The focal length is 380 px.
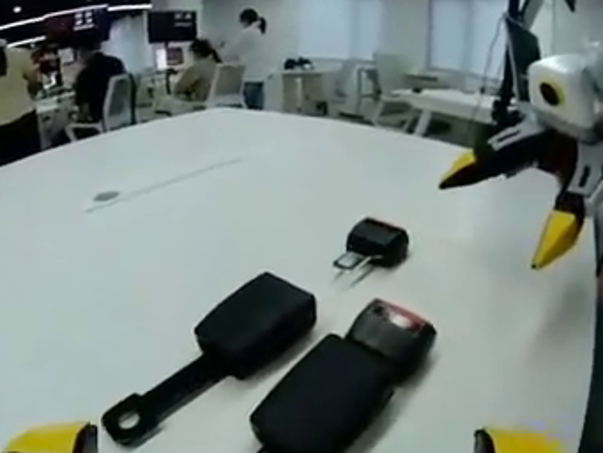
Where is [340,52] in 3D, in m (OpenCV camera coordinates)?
(0.562, -2.409, 4.793)

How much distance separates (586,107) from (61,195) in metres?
0.637

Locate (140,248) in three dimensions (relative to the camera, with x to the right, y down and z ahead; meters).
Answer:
(-0.158, 0.021, 0.346)

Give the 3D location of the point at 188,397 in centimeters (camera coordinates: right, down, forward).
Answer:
(-6.6, 10.1, 19.9)

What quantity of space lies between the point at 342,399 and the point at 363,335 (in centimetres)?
5.6

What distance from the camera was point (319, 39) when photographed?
4.950 metres

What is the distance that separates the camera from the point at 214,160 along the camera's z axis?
0.601 m

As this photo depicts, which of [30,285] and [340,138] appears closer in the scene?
[30,285]

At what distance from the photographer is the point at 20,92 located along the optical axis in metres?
1.515

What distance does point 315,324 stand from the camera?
0.261 m

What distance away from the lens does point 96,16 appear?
389.2 cm

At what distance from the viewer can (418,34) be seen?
412.0cm

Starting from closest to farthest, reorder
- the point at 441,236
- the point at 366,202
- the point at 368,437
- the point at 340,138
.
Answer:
the point at 368,437 → the point at 441,236 → the point at 366,202 → the point at 340,138

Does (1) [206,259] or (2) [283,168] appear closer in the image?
(1) [206,259]

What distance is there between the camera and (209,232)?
1.235 ft

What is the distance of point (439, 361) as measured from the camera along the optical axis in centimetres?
22.9

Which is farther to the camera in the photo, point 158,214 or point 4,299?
point 158,214

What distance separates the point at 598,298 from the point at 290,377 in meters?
0.322

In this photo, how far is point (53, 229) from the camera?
378 millimetres

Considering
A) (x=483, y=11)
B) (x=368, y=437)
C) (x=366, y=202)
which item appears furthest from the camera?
(x=483, y=11)

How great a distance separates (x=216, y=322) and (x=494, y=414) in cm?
18.5

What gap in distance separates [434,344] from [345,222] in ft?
0.654

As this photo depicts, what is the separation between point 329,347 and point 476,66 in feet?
15.321
